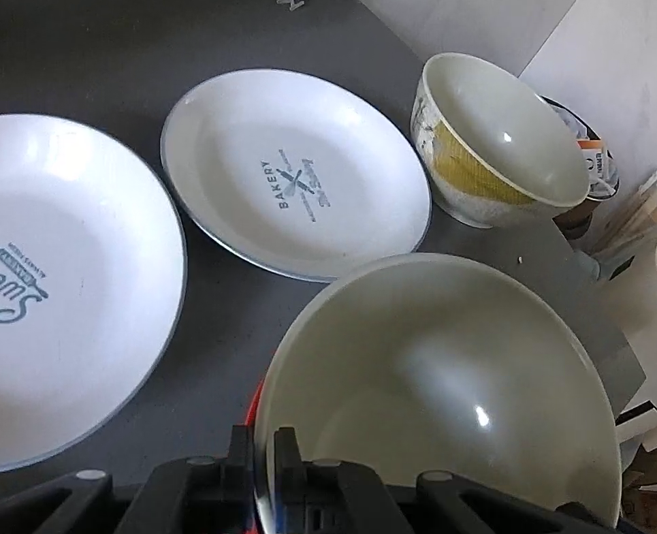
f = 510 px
1. Let me know the depth of the red bowl at x=442, y=382. I need it in centimeters. Return JSON.
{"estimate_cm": 22.0}
2. At what distance from the camera does the point at x=552, y=199 appear? I need it in centimeters. Return JSON.
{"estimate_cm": 36.6}
3. Compute the depth of the point at x=358, y=117 in camera coordinates. I need it in centimeters. Return JSON.
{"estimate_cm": 36.1}
